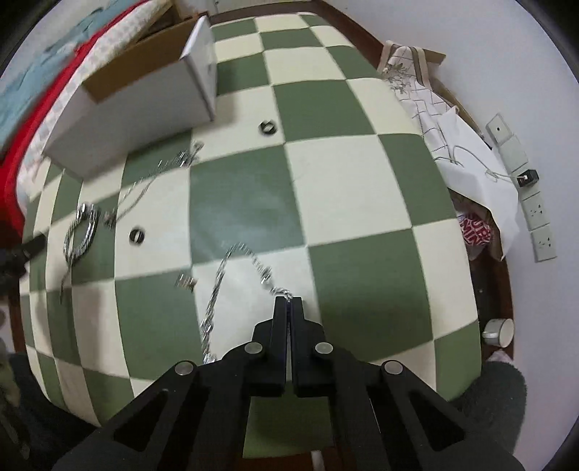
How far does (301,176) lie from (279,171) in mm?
16

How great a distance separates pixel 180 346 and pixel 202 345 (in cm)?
1.8

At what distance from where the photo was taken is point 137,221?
14.7 centimetres

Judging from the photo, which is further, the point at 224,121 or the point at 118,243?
the point at 224,121

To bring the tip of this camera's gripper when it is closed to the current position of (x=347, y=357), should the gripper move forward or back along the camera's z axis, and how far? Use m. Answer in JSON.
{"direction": "back", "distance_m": 0.058}

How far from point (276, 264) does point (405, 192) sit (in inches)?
4.15

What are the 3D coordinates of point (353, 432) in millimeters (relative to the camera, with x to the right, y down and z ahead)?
(17, 47, 40)

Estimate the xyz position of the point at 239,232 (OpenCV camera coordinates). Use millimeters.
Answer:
(-31, -9, 141)

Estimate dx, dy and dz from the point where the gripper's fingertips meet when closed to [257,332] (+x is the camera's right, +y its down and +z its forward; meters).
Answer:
(-0.014, 0.001, -0.038)

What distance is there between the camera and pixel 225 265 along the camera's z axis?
0.137 meters

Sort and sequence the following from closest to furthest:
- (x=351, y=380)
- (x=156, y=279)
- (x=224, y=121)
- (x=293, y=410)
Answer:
(x=351, y=380)
(x=293, y=410)
(x=156, y=279)
(x=224, y=121)

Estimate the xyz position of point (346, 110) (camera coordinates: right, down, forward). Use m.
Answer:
(0.051, -0.117, 0.162)

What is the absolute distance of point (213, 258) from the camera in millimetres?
138

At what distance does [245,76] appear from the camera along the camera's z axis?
17.9cm

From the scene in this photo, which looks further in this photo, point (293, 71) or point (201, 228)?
point (293, 71)

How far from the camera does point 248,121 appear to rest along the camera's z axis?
16.2 cm

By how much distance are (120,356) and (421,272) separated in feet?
0.763

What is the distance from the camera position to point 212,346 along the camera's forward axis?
0.125 m

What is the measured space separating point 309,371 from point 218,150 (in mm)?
159

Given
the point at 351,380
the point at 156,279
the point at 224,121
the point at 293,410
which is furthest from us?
the point at 224,121

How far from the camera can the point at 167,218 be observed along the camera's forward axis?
0.146 metres

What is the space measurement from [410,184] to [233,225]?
131 mm

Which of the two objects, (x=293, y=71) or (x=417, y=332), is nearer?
(x=417, y=332)

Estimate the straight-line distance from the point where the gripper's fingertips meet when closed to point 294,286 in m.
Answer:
0.013

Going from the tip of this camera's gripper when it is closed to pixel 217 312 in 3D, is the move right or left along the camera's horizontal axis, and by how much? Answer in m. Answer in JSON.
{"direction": "left", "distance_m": 0.045}

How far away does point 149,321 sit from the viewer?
0.130 meters

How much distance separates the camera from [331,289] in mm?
131
